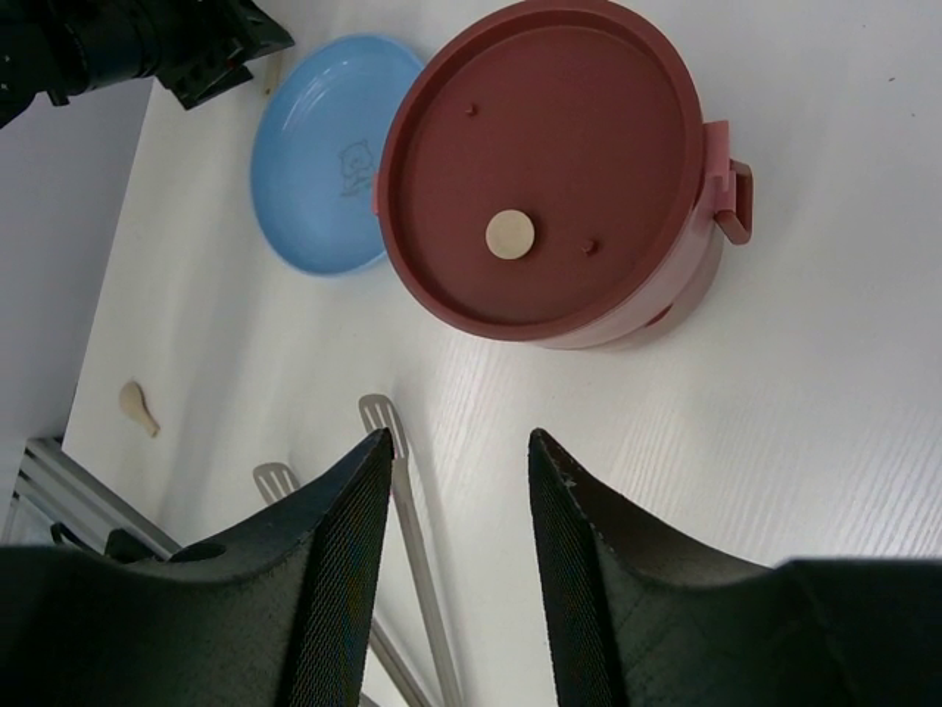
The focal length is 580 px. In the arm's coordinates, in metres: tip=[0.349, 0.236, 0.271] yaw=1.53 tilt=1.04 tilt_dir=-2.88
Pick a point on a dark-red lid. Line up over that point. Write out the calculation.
Dark-red lid: at (554, 114)
Where the gripper would land: (639, 423)
Offset right in the image ~ -0.002 m
Offset up in the image ~ 0.133 m
Image right, in the arm's axes = (cos(yaw), sin(yaw)) = (cos(1.53), sin(1.53)) = (0.041, 0.999)
Image up, in the arm's axes = (-sin(yaw), cos(yaw)) = (-0.999, 0.041)
Move = offset right * image right + offset up * image up = -0.002 * (0.041, 0.999) + 0.133 * (-0.999, 0.041) = (-0.133, 0.003) m
New position = tip + move = (0.349, 0.236) + (-0.133, 0.003) = (0.216, 0.239) m
Length of the move = sqrt((-0.133)**2 + 0.003**2) = 0.133 m
Lined up before moving (within 0.02 m)? 0.133 >= 0.02, so no
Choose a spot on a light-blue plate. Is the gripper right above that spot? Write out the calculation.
Light-blue plate: at (328, 117)
Where the gripper would land: (639, 423)
Offset right in the image ~ -0.253 m
Offset up in the image ~ 0.263 m
Image right, in the arm's axes = (cos(yaw), sin(yaw)) = (cos(1.53), sin(1.53)) = (0.041, 0.999)
Image up, in the arm's axes = (-sin(yaw), cos(yaw)) = (-0.999, 0.041)
Move = offset right * image right + offset up * image up = -0.253 * (0.041, 0.999) + 0.263 * (-0.999, 0.041) = (-0.273, -0.242) m
New position = tip + move = (0.349, 0.236) + (-0.273, -0.242) = (0.076, -0.006) m
Length of the move = sqrt((-0.273)**2 + (-0.242)**2) = 0.365 m
Lined up (within 0.02 m)? 0.365 >= 0.02, so no
